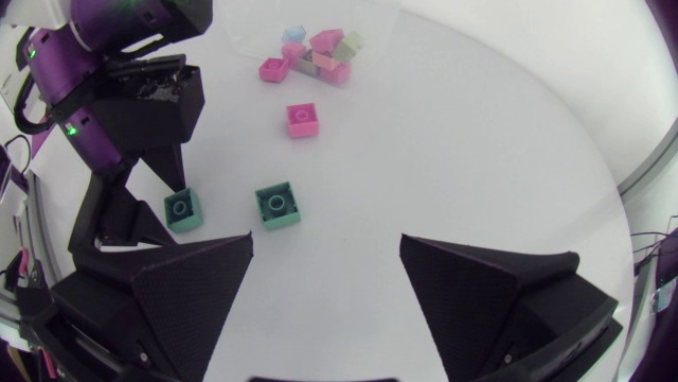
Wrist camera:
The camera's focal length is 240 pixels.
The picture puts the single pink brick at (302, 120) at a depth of 245 millimeters.
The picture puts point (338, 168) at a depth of 240 millimeters.
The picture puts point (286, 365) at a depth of 144 millimeters.
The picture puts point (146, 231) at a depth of 131 millimeters.
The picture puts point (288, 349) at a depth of 151 millimeters.
